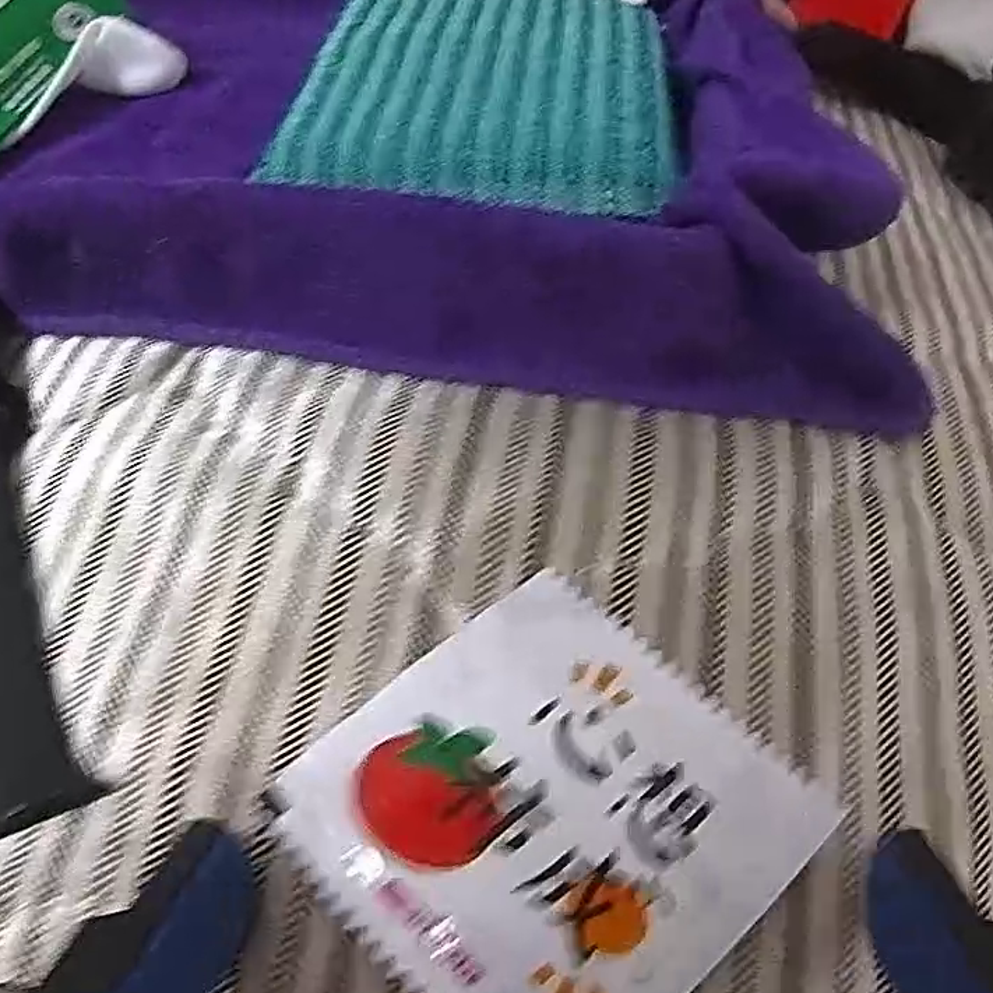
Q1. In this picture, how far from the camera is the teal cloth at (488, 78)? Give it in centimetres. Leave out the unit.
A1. 16.6

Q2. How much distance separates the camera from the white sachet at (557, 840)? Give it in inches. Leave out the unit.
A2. 4.8

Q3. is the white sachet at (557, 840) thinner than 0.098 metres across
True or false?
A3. true

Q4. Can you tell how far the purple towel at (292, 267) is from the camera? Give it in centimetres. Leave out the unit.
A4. 15.3

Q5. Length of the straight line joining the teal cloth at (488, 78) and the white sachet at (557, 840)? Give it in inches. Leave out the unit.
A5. 6.2

